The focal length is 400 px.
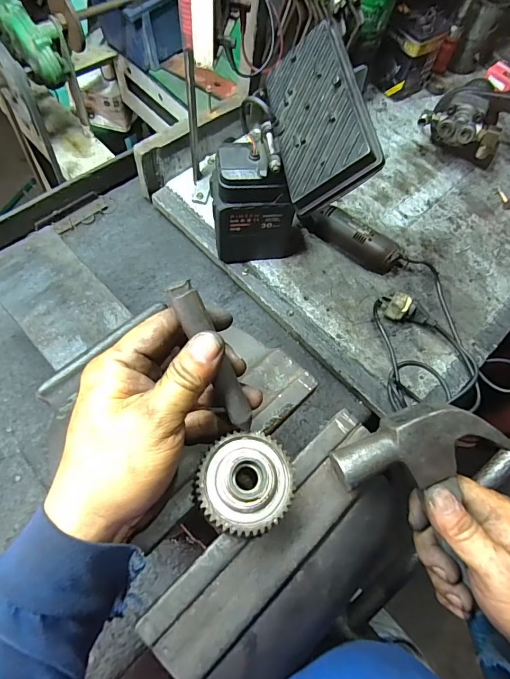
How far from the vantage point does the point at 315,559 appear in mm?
270

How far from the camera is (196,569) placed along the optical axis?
9.94 inches

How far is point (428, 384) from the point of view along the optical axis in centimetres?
58.6

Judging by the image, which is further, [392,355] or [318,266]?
[318,266]

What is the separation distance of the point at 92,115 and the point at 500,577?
1.37 meters

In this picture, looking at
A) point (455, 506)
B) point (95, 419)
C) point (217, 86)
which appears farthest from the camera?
point (217, 86)

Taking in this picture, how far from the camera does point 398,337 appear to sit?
611 mm

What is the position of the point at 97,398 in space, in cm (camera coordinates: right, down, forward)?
(-8.6, 3.2, 21.8)

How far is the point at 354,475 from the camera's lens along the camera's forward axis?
26.0 cm

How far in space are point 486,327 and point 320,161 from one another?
408 mm

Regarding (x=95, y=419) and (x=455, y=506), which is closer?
(x=95, y=419)

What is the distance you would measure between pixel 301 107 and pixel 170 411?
1.299 feet

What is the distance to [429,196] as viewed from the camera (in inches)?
29.00

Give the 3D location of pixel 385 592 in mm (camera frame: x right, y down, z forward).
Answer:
(123, 238, 374)

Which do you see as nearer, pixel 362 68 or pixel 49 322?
pixel 49 322

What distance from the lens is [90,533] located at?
8.06 inches

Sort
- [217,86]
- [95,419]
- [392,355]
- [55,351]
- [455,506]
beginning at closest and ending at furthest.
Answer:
[95,419], [455,506], [55,351], [392,355], [217,86]

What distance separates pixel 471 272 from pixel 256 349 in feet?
1.69

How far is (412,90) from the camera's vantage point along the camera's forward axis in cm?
83.6

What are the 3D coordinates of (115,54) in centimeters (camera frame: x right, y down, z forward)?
(-34.9, -71.3, 99.8)

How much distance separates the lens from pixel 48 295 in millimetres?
458

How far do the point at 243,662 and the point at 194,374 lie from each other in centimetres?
18.5

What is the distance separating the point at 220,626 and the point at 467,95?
0.85m
